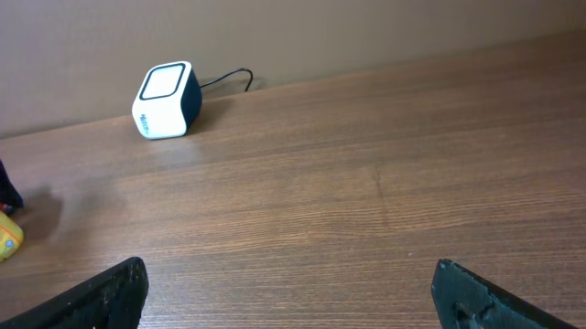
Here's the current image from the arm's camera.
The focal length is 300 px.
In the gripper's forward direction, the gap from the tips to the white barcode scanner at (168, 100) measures 0.394 m.
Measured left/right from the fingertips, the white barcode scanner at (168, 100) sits 0.196 m left.
